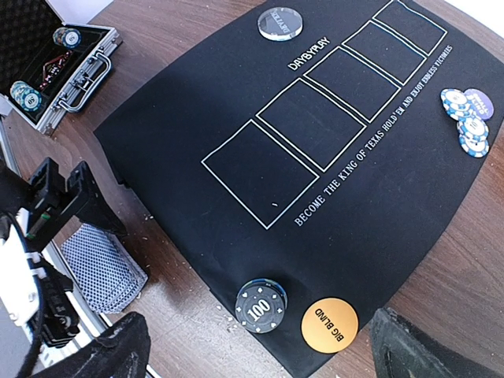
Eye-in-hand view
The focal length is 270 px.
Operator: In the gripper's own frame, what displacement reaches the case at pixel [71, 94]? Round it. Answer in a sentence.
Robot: Go 11 inches to the left, 4 inches up and 12 inches forward.
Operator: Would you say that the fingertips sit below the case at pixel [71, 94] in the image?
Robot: Yes.
